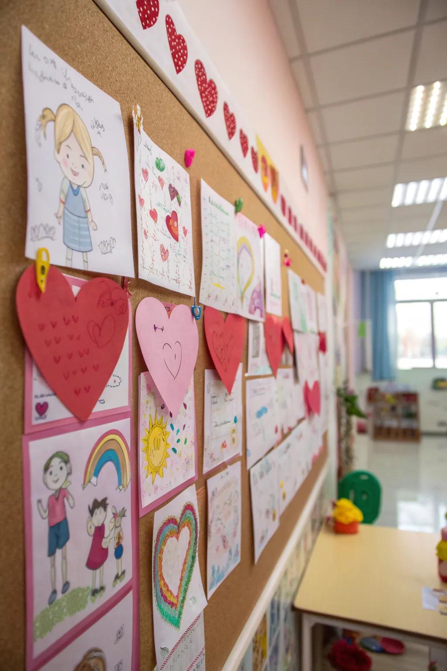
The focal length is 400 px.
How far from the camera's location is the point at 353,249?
5.14 metres

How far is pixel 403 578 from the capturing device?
4.60 feet

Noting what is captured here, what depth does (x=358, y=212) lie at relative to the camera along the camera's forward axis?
145 inches

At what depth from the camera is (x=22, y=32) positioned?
36 cm

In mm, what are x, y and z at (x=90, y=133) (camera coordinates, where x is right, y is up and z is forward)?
(-148, 225, 443)

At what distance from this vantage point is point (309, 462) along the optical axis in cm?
167

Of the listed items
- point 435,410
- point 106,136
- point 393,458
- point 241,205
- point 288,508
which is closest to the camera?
point 106,136

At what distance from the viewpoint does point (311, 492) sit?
1.71 m

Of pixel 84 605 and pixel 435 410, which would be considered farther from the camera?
pixel 435 410

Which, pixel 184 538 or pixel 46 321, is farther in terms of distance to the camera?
pixel 184 538

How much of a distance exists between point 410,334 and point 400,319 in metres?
0.32

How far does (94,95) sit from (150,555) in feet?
1.90

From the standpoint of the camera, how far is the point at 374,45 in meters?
1.64

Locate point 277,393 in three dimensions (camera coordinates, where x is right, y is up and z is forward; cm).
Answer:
(16, -17, 118)

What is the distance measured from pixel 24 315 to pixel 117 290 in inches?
5.4

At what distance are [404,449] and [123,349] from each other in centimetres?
615

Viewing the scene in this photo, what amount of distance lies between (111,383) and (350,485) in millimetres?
2067

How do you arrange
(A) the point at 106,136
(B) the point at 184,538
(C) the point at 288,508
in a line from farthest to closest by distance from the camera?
(C) the point at 288,508, (B) the point at 184,538, (A) the point at 106,136

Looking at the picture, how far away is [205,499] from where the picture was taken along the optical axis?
71 cm

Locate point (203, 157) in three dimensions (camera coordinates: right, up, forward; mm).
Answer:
(-37, 328, 735)

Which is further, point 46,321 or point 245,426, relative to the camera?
point 245,426

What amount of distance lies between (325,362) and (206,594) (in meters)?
1.73

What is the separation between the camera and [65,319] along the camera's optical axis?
39 centimetres
